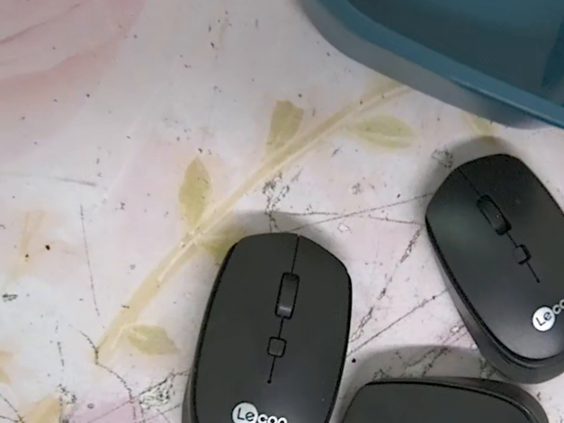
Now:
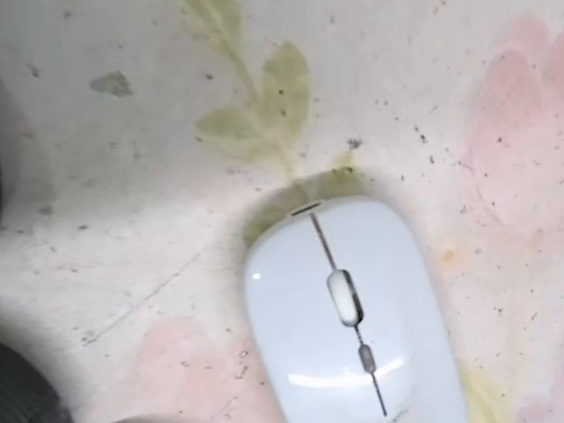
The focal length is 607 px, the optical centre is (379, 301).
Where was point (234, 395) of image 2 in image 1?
out of view
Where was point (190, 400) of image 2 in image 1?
out of view
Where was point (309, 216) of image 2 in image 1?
out of view
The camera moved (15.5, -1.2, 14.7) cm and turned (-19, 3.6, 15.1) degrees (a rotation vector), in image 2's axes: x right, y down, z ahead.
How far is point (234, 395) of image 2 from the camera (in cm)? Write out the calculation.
Match in image 1: out of view, so can't triangulate
Depth ≈ 19.9 cm
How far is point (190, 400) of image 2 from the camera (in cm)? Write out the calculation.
Match in image 1: out of view, so can't triangulate
Depth ≈ 19.4 cm
